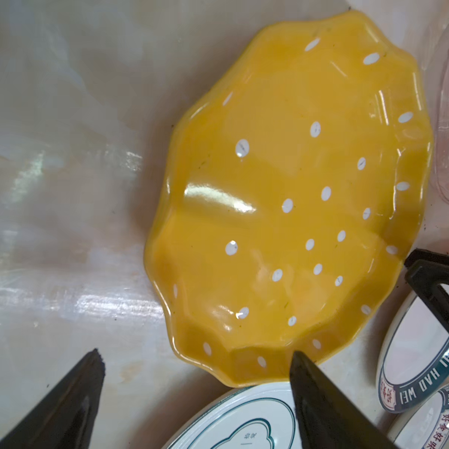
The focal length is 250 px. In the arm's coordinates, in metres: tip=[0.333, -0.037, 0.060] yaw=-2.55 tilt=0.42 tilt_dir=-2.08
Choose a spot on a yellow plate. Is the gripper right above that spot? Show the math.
Yellow plate: pixel (289, 212)
Where the gripper would land: (171, 319)
Error right in the picture ≈ 0.080 m
Error up in the picture ≈ 0.038 m
Picture right, in the arm's axes = (cos(yaw), sin(yaw)) = (cos(-2.55), sin(-2.55)) = (-0.830, -0.558)
Picture up, in the arm's axes = (-sin(yaw), cos(yaw)) = (0.558, -0.830)
Move = error right × picture right + error up × picture up = 0.080 × (-0.830, -0.558) + 0.038 × (0.558, -0.830) = (-0.045, -0.076) m
Goal = tip + move = (0.333, -0.037) + (-0.045, -0.076) = (0.288, -0.113) m
Length of the move = √((-0.045)² + (-0.076)²) = 0.088 m
Lined up (within 0.02 m)? 0.088 ≥ 0.02, so no
